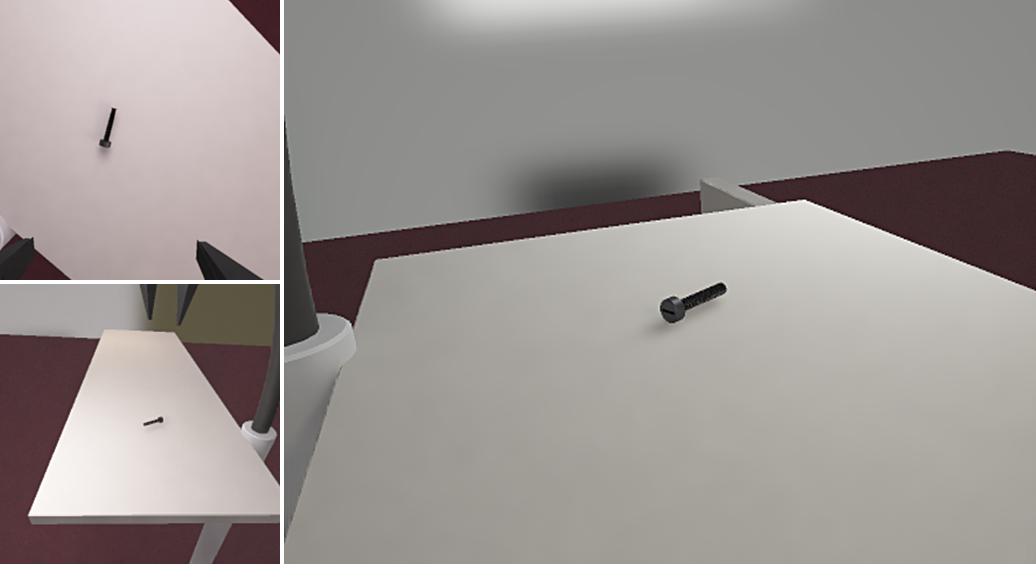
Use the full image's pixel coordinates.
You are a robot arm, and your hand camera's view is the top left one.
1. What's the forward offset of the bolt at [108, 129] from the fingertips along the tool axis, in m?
Roughly 0.256 m.
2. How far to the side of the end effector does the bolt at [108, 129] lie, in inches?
1.1 in left, approximately.
